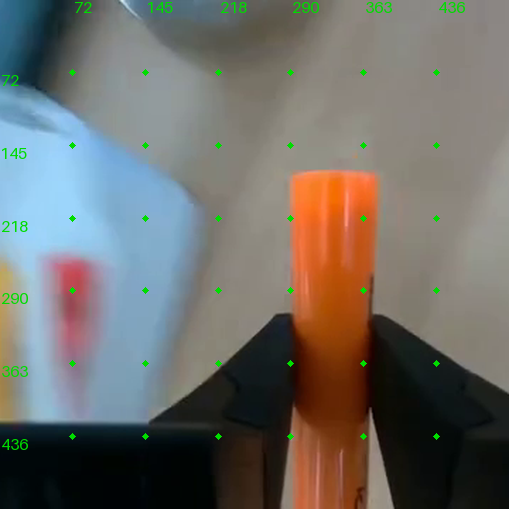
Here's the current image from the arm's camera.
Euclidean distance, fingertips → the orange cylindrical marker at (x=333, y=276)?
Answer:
Around 2.5 cm.
